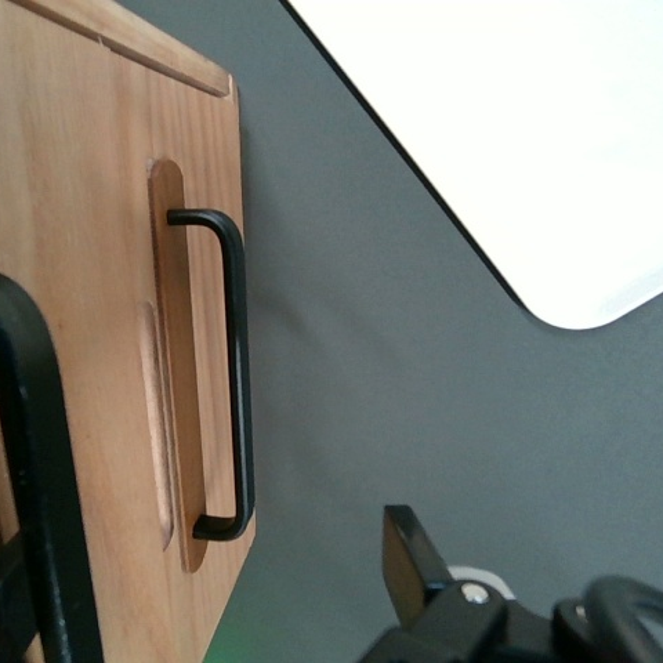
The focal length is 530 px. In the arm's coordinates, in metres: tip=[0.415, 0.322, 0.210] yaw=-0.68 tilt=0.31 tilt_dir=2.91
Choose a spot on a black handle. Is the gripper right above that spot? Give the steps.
Black handle: at (214, 528)
Where the gripper would land: (333, 323)
Gap right in the picture ≈ -0.043 m
Gap up in the picture ≈ -0.082 m
Picture right, in the arm's axes = (cos(yaw), sin(yaw)) = (cos(-0.68), sin(-0.68)) = (0.778, -0.629)
Picture up, in the arm's axes = (-sin(yaw), cos(yaw)) = (0.629, 0.778)
Move = gap right · picture right + gap up · picture up = -0.043 · (0.778, -0.629) + (-0.082) · (0.629, 0.778) = (-0.085, -0.037) m
Target = tip + move = (0.415, 0.322) + (-0.085, -0.037) = (0.330, 0.285) m
Length of the move = √((-0.085)² + (-0.037)²) = 0.093 m
Lined up (within 0.02 m)? 0.093 ≥ 0.02, so no
